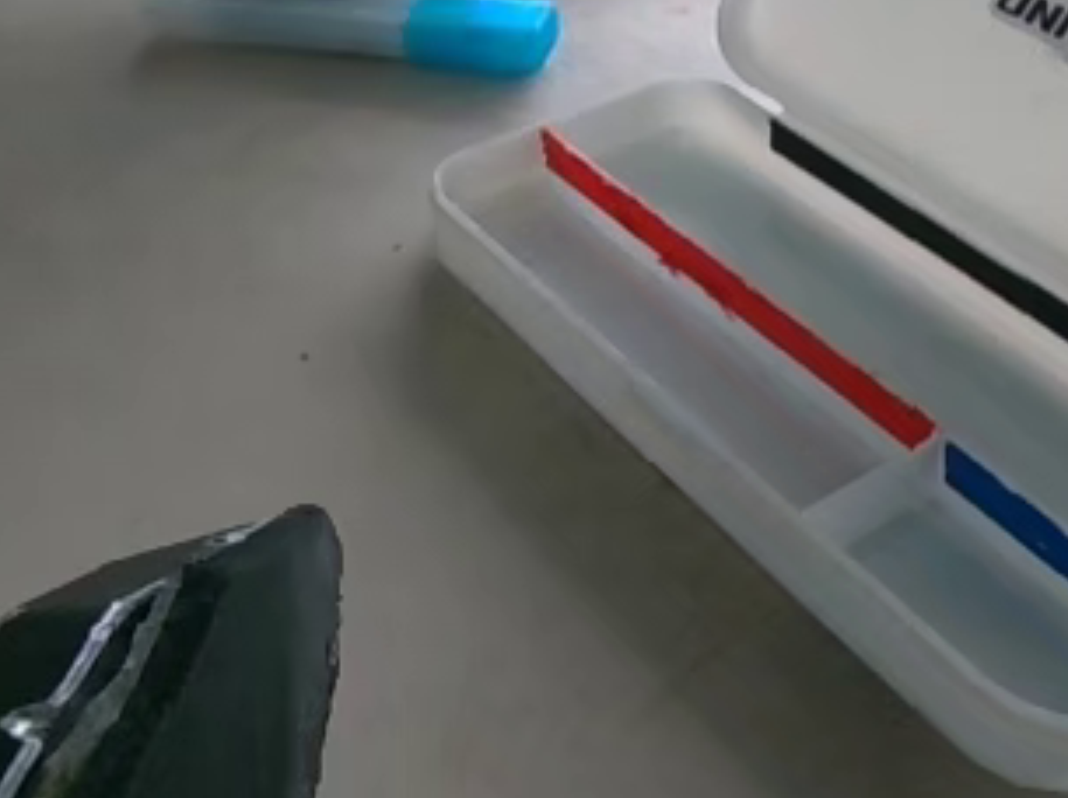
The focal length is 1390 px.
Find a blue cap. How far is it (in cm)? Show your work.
Position in the image: (491, 36)
Opposite edges: (404, 35), (558, 35)
Size in pixels = 558 - 404 = 154 px
Physical size: about 4.2 cm
Distance from the camera = focal length * physical size / size in pixels = 1390 * 4.2 / 154 = 37.9 cm
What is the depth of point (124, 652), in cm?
7.2
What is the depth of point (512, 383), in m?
0.289
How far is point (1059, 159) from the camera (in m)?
0.287
